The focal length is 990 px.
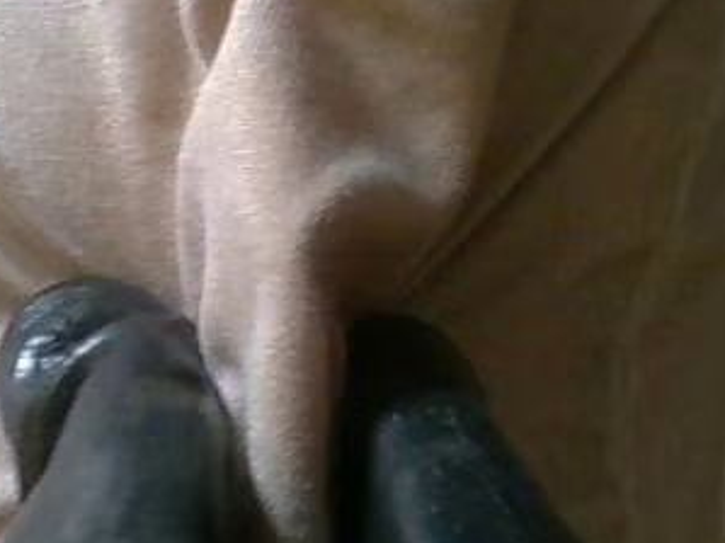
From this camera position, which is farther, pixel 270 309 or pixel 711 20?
pixel 711 20

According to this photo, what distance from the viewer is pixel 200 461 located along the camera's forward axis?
0.065 m

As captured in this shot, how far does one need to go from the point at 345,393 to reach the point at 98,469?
0.019 m

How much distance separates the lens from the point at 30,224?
0.095 meters

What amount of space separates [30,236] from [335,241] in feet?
0.122

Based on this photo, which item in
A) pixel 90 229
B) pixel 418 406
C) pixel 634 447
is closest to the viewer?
pixel 418 406

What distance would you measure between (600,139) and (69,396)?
0.062 meters

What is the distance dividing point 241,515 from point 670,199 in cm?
6.9

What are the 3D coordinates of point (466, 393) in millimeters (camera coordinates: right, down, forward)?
(7, 9, 72)

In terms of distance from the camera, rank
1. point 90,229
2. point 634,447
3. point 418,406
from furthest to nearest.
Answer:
1. point 634,447
2. point 90,229
3. point 418,406

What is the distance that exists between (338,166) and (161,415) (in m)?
0.023

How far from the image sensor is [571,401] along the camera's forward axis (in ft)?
0.388

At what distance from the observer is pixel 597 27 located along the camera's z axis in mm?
101

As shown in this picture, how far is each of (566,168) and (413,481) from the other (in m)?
0.051

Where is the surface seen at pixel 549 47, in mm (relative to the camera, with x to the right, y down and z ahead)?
(17, -21, 96)

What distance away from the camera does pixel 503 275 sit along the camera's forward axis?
0.107 m

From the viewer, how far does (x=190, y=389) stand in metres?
0.071

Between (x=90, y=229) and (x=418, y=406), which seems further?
(x=90, y=229)

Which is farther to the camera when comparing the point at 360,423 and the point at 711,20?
the point at 711,20

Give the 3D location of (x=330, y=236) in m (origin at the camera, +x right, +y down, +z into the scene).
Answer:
(-0.003, -0.003, 0.074)

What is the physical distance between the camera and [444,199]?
0.083 meters

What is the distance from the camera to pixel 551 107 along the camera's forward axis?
100 millimetres

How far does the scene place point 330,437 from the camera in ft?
0.234
